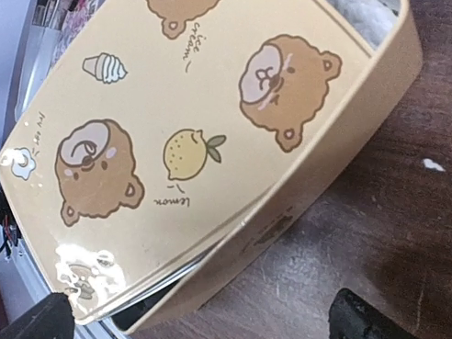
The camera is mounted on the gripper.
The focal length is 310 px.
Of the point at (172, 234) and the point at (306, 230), the point at (306, 230) is lower.
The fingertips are 56 mm off the tabletop.
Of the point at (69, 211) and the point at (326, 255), the point at (69, 211) is higher.
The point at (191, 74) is 48 mm above the tabletop.
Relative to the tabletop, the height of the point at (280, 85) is 34 mm.
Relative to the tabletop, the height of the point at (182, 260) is 43 mm.
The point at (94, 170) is 61 mm above the tabletop.
